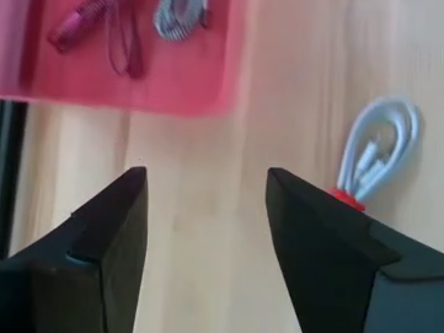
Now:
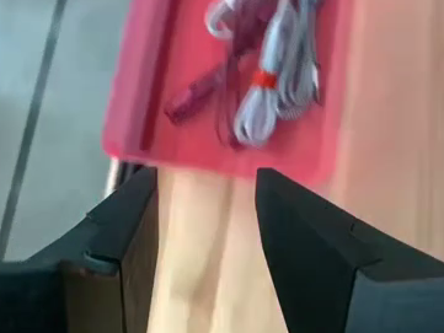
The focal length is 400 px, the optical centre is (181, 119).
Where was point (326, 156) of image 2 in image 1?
[228, 82]
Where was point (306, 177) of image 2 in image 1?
[206, 107]
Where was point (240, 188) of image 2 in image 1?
[138, 121]
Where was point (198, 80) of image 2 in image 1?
[85, 0]
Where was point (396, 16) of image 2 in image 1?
out of view
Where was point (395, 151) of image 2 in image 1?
[296, 73]
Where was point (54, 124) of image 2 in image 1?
out of view
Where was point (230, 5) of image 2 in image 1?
out of view
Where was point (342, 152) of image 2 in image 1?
[244, 77]
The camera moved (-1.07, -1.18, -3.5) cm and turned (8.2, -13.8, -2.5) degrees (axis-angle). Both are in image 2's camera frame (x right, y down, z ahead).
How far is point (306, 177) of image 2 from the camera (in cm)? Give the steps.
Same point in image 1: (206, 107)
Lens distortion: small
Without the rotation = (206, 107) rotated by (-8.2, 13.8, 2.5) degrees = (306, 169)
Disparity in y = 169 − 177 = -8 px, too small to triangulate
Depth ≈ 30.4 cm
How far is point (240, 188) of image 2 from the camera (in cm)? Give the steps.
Same point in image 1: (138, 121)
Lens distortion: small
Without the rotation = (138, 121) rotated by (-8.2, 13.8, 2.5) degrees = (234, 179)
Disparity in y = 179 − 188 = -9 px, too small to triangulate
Depth ≈ 32.9 cm
